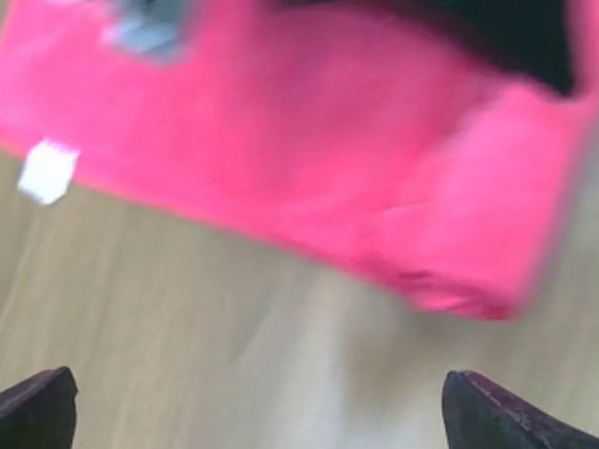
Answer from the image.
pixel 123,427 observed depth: 0.33 metres
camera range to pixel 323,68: 0.32 metres
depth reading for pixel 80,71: 0.36 metres
